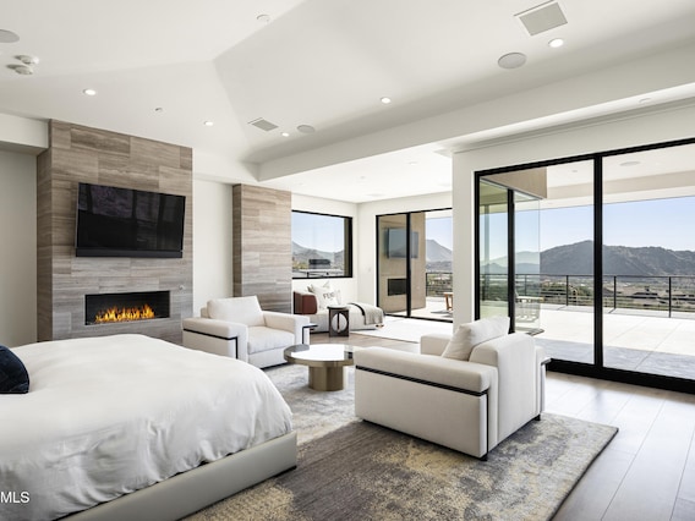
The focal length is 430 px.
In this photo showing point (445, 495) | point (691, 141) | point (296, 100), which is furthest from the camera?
point (296, 100)

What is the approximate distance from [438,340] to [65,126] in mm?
4936

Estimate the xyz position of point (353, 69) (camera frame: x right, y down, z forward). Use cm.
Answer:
(5, -196, 441)

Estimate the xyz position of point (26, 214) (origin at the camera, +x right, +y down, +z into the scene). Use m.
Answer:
(-4.07, -0.58, 5.31)

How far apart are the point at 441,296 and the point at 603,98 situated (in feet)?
22.8

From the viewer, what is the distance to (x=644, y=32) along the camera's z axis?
3520 mm

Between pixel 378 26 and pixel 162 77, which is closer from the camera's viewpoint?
pixel 378 26

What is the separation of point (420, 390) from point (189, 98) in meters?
4.23

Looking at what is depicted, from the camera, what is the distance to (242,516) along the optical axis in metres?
2.09

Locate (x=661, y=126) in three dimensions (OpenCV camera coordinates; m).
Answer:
(3.00, -1.29, 4.24)

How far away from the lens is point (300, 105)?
5.20m

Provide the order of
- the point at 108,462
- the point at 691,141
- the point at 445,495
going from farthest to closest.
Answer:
the point at 691,141 → the point at 445,495 → the point at 108,462

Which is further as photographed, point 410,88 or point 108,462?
point 410,88

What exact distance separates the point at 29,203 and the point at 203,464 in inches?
195

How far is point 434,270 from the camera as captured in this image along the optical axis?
1035cm

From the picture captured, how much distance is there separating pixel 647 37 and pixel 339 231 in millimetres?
7281

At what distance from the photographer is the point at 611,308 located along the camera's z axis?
478 cm

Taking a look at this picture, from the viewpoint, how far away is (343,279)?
10151 mm

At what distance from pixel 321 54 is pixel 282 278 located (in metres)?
4.44

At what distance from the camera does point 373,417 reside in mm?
3251

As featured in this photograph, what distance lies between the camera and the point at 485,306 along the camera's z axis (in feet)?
18.5

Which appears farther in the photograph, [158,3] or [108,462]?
[158,3]

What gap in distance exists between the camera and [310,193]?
8.77 m
